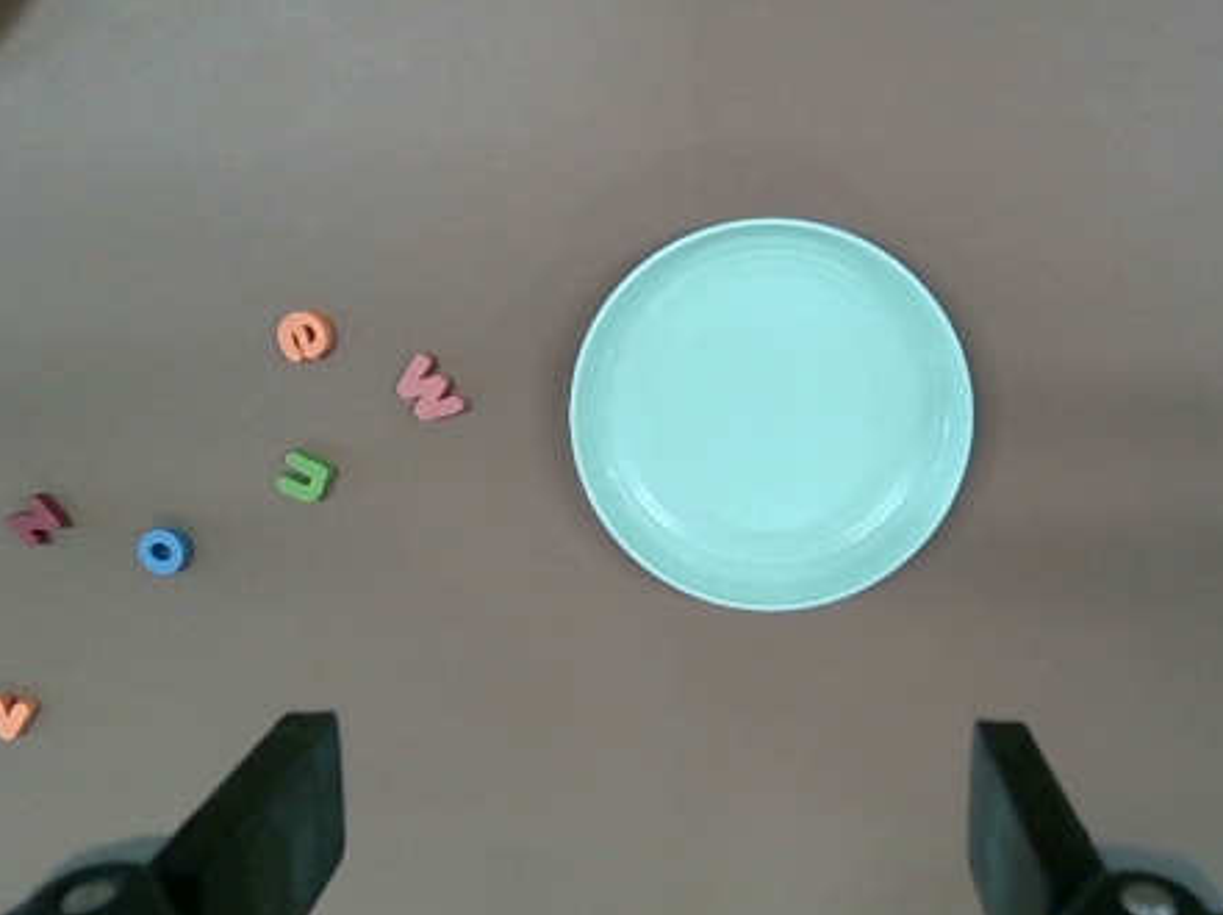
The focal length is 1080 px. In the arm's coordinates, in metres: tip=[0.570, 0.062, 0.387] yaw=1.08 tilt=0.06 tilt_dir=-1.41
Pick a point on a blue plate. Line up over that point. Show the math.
Blue plate: pixel (769, 397)
Spot straight below the gripper: (741, 357)
Gap right in the image ≈ 0.014 m
Gap up in the image ≈ -0.021 m
Image right, in the arm's axes = (cos(yaw), sin(yaw)) = (cos(1.08), sin(1.08)) = (0.471, 0.882)
Image up, in the arm's axes = (-sin(yaw), cos(yaw)) = (-0.882, 0.471)
Move = gap right × image right + gap up × image up = 0.014 × (0.471, 0.882) + (-0.021) × (-0.882, 0.471) = (0.025, 0.002) m
Target = tip + move = (0.570, 0.062) + (0.025, 0.002) = (0.595, 0.064) m
Distance to move = √(0.025² + 0.002²) = 0.025 m
Lined up already (within 0.02 m)? 0.025 ≥ 0.02, so no
